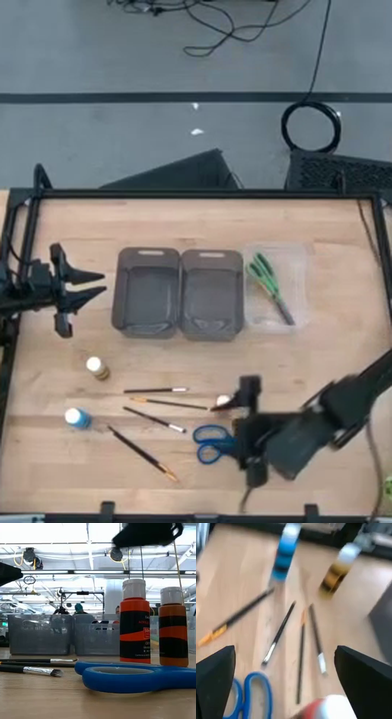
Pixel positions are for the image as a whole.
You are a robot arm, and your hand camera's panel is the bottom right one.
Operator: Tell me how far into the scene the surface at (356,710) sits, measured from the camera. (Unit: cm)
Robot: About 8.8 centimeters from the camera.
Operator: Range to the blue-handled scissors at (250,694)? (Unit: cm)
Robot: It's 20.6 centimeters away.
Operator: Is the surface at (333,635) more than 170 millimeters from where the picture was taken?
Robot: yes
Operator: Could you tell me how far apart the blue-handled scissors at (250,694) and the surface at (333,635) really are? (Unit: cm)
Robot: They're about 17.1 centimeters apart.
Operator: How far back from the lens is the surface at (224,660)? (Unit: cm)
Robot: That's 7.9 centimeters.
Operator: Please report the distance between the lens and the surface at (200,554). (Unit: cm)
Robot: Roughly 34.4 centimeters from the viewpoint.
